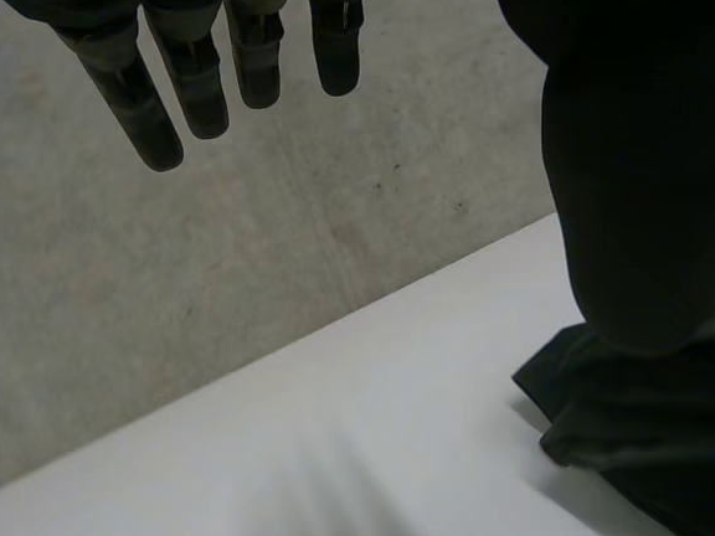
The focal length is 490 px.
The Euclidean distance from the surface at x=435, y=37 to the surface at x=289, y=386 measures 519 mm.
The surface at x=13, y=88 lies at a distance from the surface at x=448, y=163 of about 555 mm.
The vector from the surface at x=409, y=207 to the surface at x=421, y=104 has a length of 148 mm.
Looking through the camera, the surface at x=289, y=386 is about 554 mm away.
